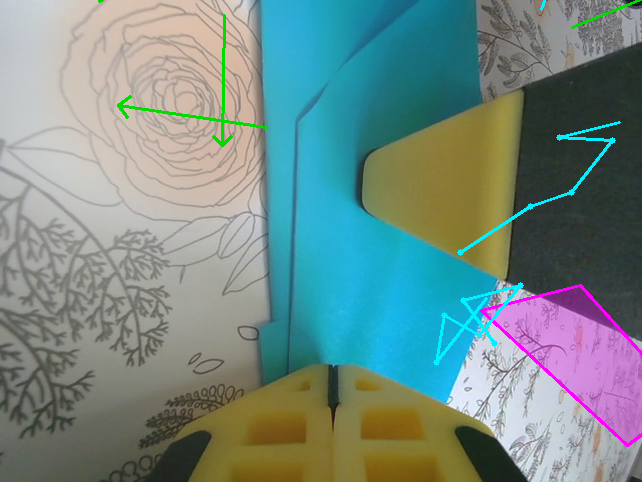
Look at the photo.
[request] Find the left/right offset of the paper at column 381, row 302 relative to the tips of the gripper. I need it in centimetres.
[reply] right by 1.4
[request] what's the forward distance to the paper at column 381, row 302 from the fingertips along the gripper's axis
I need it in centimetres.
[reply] 2.0
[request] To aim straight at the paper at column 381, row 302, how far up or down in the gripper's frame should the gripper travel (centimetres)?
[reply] up by 1.0
